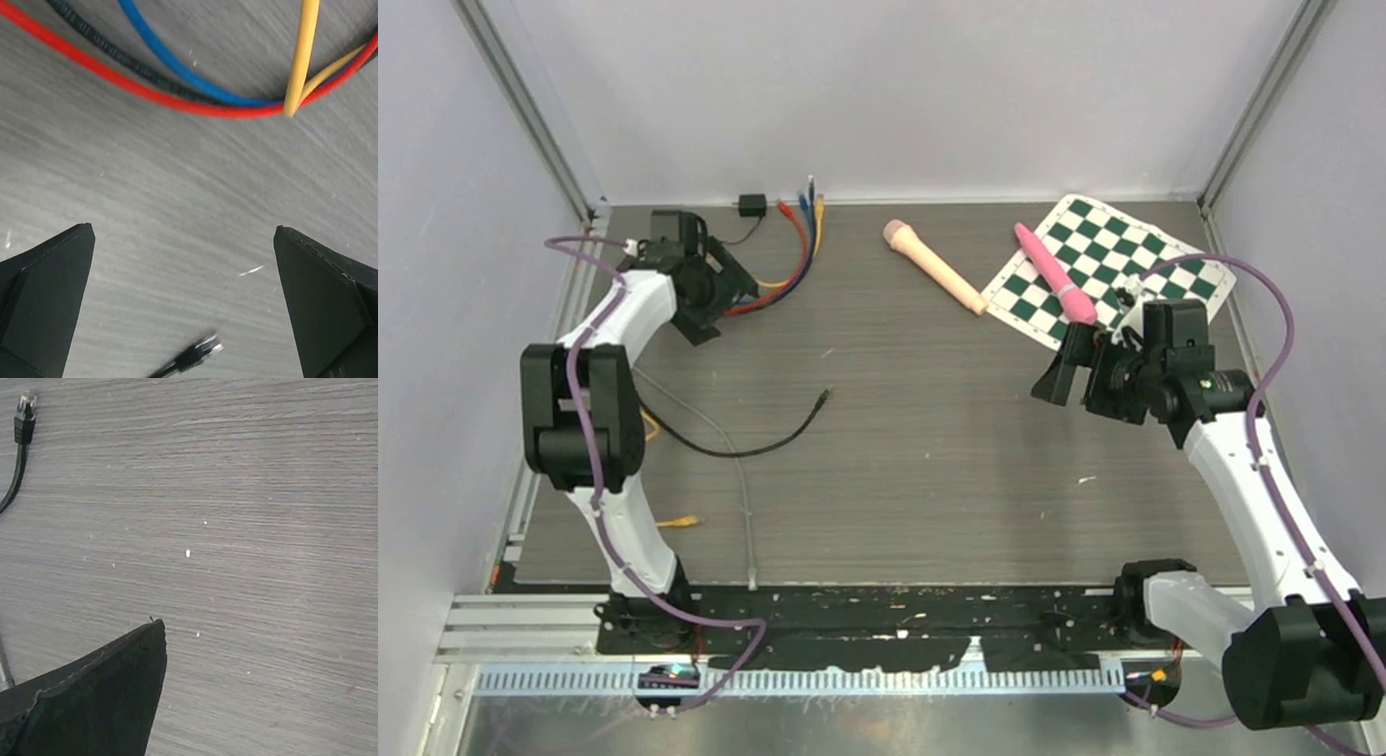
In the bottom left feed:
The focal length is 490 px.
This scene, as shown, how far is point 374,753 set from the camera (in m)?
0.296

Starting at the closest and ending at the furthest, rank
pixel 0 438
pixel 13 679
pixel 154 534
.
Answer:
pixel 154 534 < pixel 0 438 < pixel 13 679

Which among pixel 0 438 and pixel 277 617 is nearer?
pixel 277 617

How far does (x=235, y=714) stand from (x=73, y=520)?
0.690 feet

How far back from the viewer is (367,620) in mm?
282

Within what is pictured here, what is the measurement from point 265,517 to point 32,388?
0.789 ft

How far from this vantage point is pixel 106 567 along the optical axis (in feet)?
1.399

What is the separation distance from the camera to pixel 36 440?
1.471 ft

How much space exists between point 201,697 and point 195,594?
8.4cm

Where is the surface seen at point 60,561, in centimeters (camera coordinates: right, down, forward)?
(-10.9, -0.4, 46.3)

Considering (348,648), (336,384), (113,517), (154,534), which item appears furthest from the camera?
(113,517)

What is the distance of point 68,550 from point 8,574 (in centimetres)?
9.9

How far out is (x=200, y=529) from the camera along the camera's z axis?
35.3cm

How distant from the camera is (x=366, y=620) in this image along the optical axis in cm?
28.3

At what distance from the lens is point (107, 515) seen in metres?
0.412

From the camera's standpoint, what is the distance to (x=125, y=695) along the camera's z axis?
0.403 feet

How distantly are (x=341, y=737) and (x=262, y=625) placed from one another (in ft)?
0.306

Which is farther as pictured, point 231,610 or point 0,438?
point 0,438

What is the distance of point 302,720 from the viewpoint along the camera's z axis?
329 mm

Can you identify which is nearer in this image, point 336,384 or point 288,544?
point 336,384

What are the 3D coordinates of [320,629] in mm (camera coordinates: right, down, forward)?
(85, 41, 305)

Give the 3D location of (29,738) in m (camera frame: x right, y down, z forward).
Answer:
(-0.025, 0.028, 0.085)

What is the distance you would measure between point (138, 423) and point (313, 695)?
231mm
